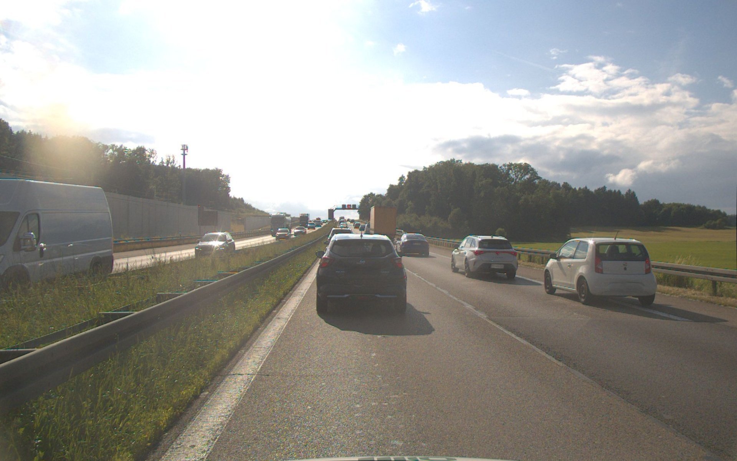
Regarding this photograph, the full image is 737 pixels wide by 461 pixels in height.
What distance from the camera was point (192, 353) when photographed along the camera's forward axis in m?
6.50

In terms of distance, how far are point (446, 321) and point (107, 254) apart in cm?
1067

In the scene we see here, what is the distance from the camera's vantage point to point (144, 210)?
3048 inches

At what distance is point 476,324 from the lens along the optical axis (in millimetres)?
10538

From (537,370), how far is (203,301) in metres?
4.60

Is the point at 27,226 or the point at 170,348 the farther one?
the point at 27,226

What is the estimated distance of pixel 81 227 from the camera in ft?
50.6

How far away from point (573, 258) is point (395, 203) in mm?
55863

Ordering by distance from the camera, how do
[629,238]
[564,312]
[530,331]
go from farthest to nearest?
[629,238] → [564,312] → [530,331]

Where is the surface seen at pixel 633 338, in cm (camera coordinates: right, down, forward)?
(388, 159, 928)

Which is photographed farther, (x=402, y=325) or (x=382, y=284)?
(x=382, y=284)

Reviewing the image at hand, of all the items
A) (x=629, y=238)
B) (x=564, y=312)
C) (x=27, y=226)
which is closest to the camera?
(x=564, y=312)

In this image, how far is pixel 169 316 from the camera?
284 inches

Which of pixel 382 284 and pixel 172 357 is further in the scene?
pixel 382 284

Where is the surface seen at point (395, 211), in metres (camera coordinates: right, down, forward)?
(2.37, -1.67, 70.53)

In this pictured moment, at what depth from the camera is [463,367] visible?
23.7 ft

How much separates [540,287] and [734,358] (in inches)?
402

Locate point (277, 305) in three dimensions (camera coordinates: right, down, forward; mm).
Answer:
(-2016, 1564, 12858)

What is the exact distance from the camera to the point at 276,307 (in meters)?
12.6

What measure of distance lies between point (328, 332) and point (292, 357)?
203 centimetres

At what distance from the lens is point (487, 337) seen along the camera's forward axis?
9187mm

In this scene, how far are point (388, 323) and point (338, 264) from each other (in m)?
1.64

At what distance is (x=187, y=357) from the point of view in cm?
650
